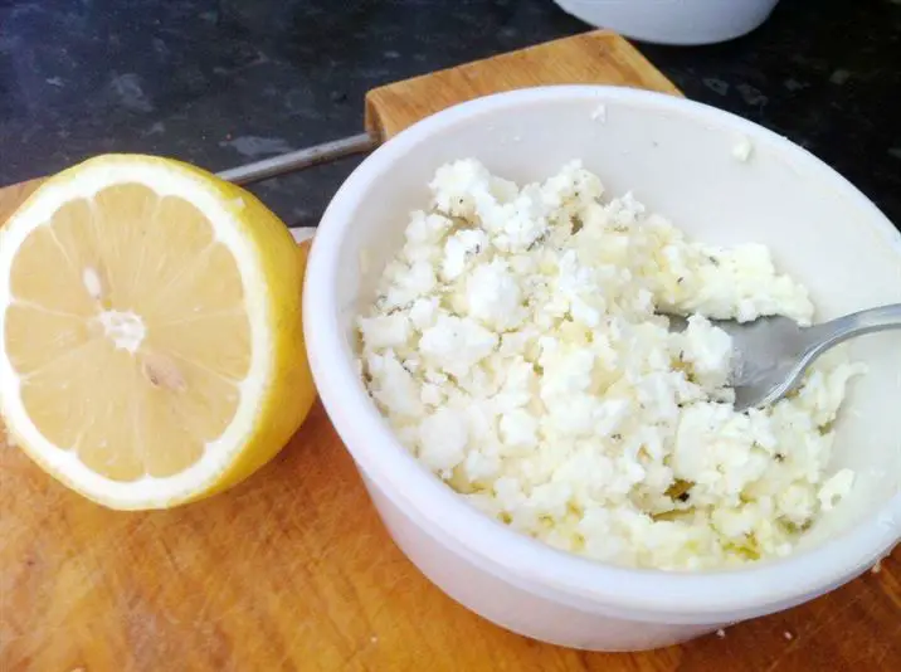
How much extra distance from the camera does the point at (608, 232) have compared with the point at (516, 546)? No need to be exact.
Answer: 5 centimeters
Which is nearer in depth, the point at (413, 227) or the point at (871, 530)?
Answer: The point at (871, 530)
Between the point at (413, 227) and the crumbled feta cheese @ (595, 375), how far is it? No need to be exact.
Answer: 5 centimeters
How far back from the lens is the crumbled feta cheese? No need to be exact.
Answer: 28 centimeters
